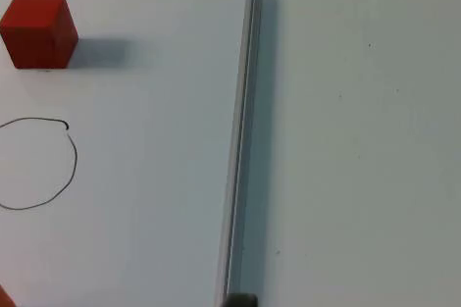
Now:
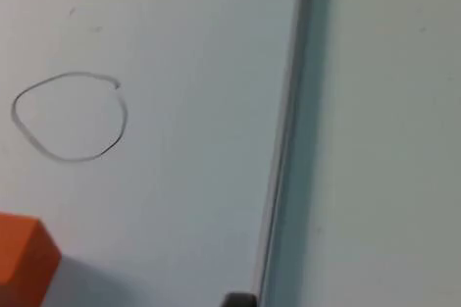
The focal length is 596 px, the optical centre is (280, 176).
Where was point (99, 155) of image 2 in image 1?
[51, 199]
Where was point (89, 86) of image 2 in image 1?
[38, 131]
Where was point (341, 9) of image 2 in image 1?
[290, 32]
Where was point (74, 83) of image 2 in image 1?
[22, 129]
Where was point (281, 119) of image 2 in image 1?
[236, 146]
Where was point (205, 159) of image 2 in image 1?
[161, 193]
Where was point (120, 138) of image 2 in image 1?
[72, 180]
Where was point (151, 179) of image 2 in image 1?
[106, 220]
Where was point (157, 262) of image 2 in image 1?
[116, 305]
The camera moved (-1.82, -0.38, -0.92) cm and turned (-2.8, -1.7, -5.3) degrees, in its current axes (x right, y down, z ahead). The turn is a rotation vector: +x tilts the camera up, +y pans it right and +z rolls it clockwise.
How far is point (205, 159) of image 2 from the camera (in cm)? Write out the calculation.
Same point in image 1: (161, 193)
Lens distortion: small
Corrected for the turn = (161, 193) rotated by (2.8, 1.7, 5.3) degrees = (180, 154)
Disparity in x = 180 - 205 = -25 px
Pixels from centre = 180 - 280 = -100 px
Depth = (focal length · move right - pixels from centre · move ahead) / disparity = (596 · (-1.82) - (-100) · (-0.92)) / (-25) = (-1084.72 - 92) / (-25) = -1176.72 / (-25) = 47.1 cm
